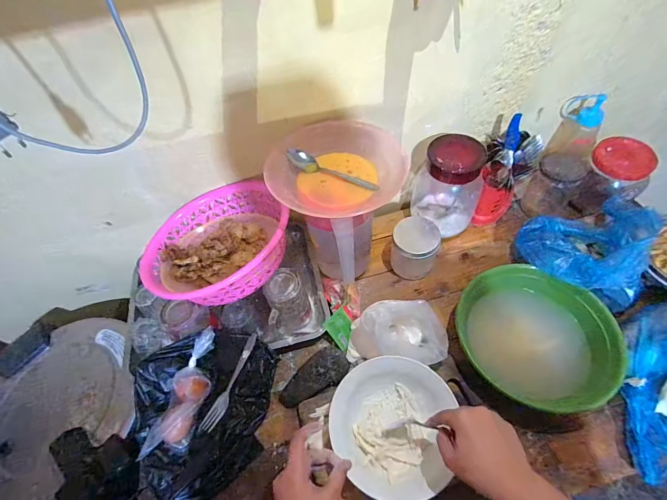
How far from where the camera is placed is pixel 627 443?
0.51m

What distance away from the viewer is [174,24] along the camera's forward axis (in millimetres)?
443

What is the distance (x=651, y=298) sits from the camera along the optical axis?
64.6cm

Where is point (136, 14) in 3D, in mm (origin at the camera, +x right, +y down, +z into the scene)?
(-245, -293, 422)

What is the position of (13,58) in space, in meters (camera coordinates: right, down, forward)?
(-0.407, -0.244, 0.432)

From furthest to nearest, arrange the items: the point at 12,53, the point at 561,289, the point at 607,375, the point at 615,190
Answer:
the point at 615,190
the point at 561,289
the point at 607,375
the point at 12,53

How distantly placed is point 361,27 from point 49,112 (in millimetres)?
475

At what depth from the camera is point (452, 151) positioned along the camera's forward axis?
24.26 inches

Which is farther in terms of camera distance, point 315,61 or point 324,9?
point 315,61

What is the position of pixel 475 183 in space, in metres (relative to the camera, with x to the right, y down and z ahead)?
(0.286, -0.134, 0.683)

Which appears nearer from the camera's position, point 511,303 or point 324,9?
point 324,9

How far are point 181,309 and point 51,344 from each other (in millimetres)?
404

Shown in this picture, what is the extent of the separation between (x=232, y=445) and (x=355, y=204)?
1.409 feet

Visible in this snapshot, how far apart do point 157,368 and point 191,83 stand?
46.8 cm

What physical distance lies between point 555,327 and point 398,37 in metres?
0.54

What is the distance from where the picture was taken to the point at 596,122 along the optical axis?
691mm

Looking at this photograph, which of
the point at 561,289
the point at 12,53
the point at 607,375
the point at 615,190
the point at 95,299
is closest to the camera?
the point at 12,53

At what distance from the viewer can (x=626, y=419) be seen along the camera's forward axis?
51.7 centimetres

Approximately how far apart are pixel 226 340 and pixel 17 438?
0.48 meters

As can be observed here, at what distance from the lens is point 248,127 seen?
671mm

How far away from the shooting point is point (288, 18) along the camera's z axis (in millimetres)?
464

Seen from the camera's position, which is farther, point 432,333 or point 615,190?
point 615,190

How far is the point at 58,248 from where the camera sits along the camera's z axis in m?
0.78
